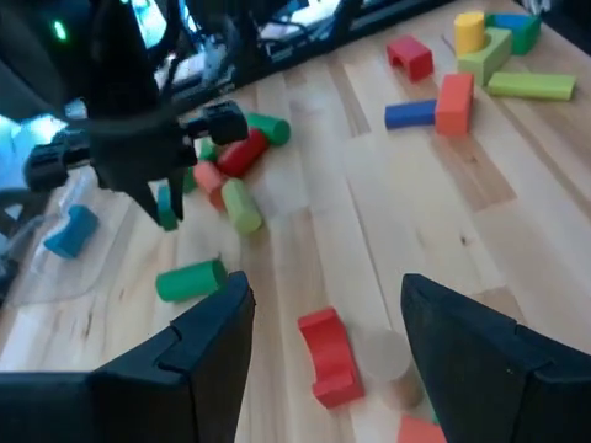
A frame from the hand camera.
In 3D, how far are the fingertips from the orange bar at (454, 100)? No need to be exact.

Approx. 35 cm.

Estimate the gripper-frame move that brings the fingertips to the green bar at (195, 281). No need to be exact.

Left: 10 cm; down: 12 cm; forward: 23 cm.

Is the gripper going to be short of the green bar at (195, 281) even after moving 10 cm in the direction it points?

Yes.

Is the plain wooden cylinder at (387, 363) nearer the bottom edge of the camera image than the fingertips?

Yes.

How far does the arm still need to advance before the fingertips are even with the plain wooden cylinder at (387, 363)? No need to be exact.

Approx. 9 cm.

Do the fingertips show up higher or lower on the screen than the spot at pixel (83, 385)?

Higher.

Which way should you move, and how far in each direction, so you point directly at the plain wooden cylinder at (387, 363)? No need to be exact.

Right: 4 cm; down: 10 cm.

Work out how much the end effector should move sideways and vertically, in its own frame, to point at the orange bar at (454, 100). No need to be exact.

Right: 15 cm; up: 4 cm.

